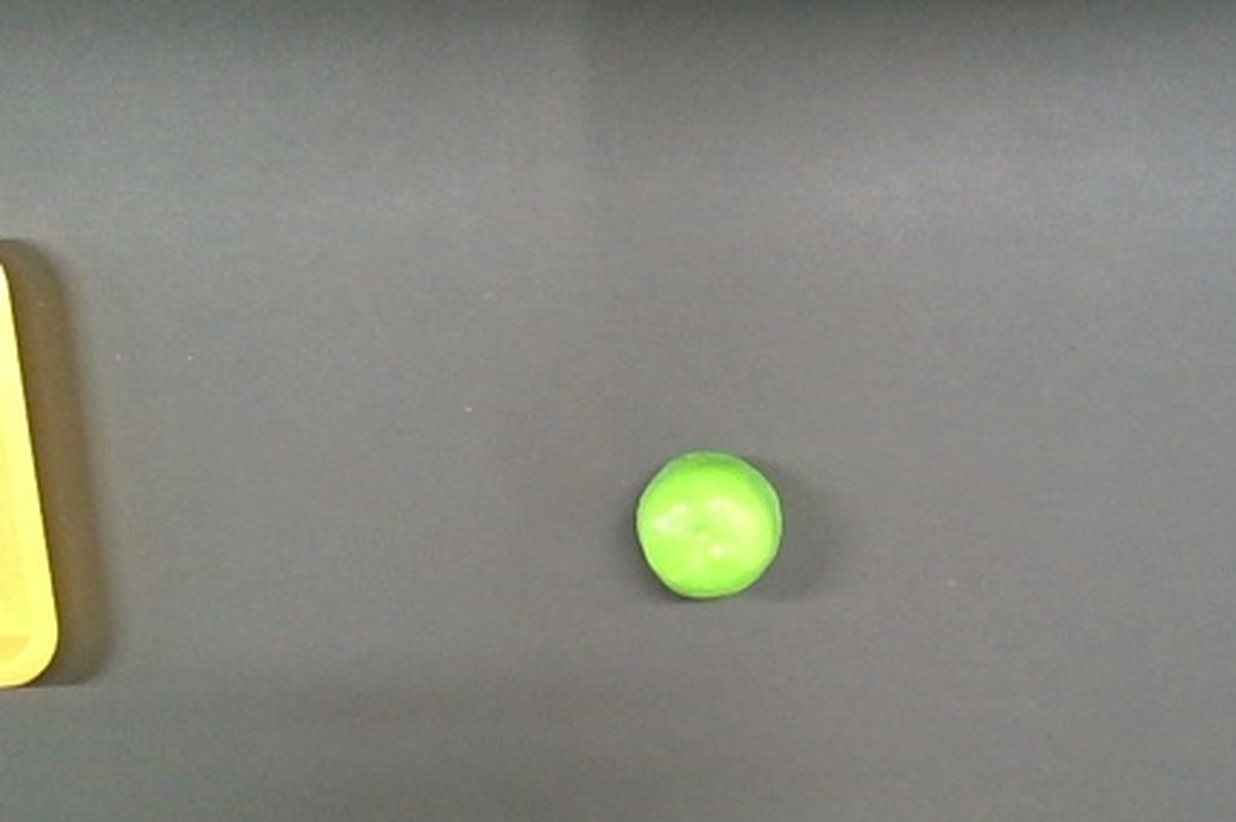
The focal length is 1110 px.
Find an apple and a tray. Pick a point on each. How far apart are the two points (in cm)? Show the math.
Apple: pixel (706, 523), depth ≈ 56.7 cm
Tray: pixel (1, 480), depth ≈ 65.1 cm
Offset across the image ≈ 42.1 cm
Depth offset = 65.1 - 56.7 = 8.4 cm
Straight-line distance = √(offset across the image² + depth offset²) = √(42.1² + 8.4²) = 42.9 cm
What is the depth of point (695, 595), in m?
0.59
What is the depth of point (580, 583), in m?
0.64
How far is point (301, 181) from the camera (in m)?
0.62
